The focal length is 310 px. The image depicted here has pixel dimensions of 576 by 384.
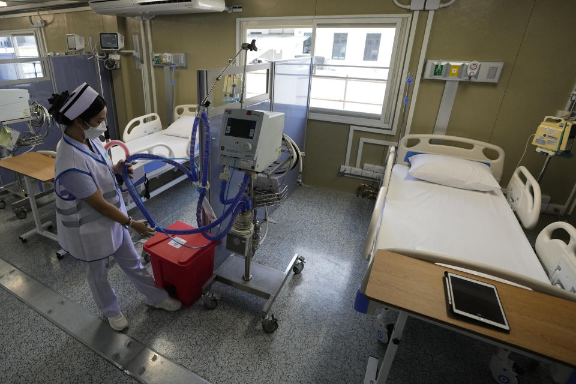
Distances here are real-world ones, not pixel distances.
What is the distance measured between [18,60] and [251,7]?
96.7 inches

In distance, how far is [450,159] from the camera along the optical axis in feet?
9.47

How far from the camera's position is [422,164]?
9.29ft

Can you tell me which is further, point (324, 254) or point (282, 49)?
point (282, 49)

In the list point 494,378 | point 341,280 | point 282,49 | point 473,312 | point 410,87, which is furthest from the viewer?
point 282,49

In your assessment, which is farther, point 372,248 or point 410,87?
point 410,87

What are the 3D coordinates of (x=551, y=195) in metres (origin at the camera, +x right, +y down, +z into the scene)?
(2.65, 0.04, 3.09)

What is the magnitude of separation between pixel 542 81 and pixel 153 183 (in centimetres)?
397

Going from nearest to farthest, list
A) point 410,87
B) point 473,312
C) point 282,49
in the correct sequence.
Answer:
point 473,312
point 410,87
point 282,49

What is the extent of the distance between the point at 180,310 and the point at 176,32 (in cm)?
357

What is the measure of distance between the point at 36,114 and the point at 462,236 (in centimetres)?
388

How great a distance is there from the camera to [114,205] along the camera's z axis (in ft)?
5.38

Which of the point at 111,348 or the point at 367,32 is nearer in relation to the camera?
the point at 111,348

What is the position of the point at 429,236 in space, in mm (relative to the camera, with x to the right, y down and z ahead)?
(918, 289, 1990)

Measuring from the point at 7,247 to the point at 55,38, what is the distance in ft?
13.0

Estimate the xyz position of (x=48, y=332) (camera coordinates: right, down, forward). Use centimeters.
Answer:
(-144, 84, 184)

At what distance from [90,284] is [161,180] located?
201 cm

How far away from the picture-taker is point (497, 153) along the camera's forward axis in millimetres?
3127

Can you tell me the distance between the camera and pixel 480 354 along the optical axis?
1848 millimetres

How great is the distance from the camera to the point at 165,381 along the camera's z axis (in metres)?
1.61

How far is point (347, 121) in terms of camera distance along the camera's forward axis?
11.8 ft

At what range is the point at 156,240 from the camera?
6.75 feet

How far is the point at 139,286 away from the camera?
1.91 metres
